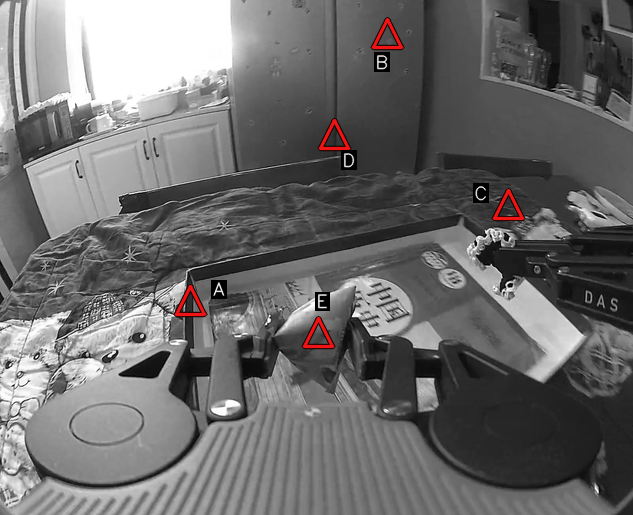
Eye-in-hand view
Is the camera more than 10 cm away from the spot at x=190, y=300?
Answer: yes
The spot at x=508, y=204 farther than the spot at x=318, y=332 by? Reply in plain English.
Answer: The gap is 31 cm.
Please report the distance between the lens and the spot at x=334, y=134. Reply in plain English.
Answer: Estimated at 126 cm.
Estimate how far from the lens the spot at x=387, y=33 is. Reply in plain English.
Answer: It's 104 cm away.
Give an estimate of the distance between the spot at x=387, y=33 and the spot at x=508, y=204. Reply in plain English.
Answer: Roughly 109 cm.
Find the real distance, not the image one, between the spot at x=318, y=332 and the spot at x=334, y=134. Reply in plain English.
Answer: The distance is about 127 cm.
